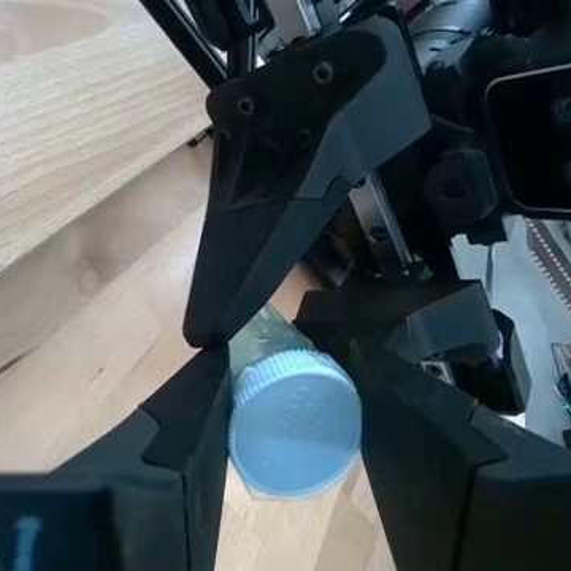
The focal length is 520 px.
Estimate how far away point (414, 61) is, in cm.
13.0
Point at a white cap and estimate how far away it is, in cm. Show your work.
Position in the image: (297, 413)
Endpoints: (295, 351), (295, 497)
Size in pixels = 497 - 351 = 146 px
Real size ≈ 2.8 cm
Distance from the camera = focal length × real size / size in pixels = 520 × 2.8 / 146 = 10.0 cm
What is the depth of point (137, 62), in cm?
37.7
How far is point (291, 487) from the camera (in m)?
0.10
